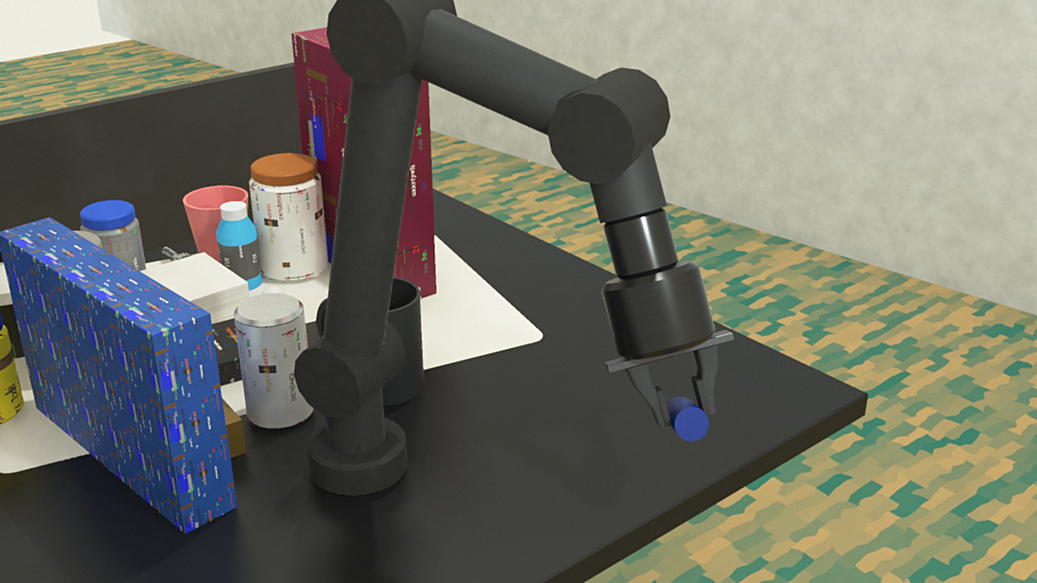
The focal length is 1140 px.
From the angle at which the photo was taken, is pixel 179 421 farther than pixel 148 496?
No

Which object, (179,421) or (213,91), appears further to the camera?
(213,91)

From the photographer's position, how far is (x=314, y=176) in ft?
4.55

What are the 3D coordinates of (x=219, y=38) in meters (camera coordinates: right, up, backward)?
(-1.367, 1.156, -5.225)

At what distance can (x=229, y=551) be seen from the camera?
96.4 centimetres

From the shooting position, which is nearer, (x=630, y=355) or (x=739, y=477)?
(x=630, y=355)

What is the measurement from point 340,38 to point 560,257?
0.69 m

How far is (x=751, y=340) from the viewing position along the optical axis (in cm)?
128.7

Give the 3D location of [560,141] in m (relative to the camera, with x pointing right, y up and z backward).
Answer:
(0.031, 0.111, -0.844)

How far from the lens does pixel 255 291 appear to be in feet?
4.59

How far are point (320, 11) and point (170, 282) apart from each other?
11.699ft

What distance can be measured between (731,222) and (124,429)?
2.85 m

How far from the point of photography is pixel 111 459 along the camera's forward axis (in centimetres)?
105.3

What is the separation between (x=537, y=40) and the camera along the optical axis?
3.94 m

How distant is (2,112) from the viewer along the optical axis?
468.6cm

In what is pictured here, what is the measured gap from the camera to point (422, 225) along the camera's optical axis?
4.399 ft

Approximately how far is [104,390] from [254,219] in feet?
1.42
